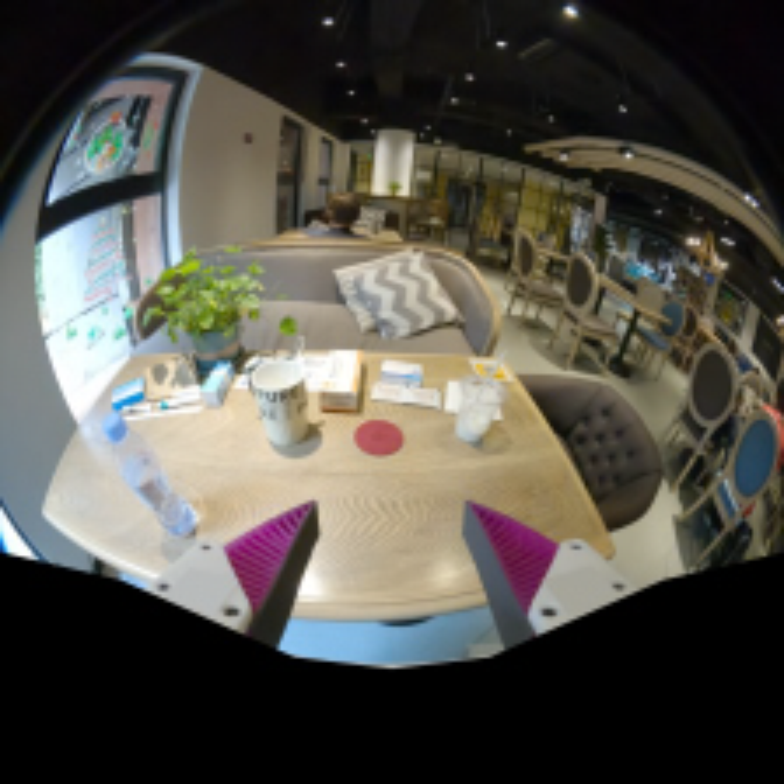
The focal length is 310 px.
Between the round red coaster at (x=376, y=435) and the leafy potted plant at (x=208, y=302), the distance is 45.2cm.
Relative to the camera, the leafy potted plant at (x=208, y=302) sits at a depth of 54.4cm.
The round red coaster at (x=376, y=435) sits 55.9cm from the camera.
The longest visible dimension of the white mug at (x=278, y=386) is 13.7cm.
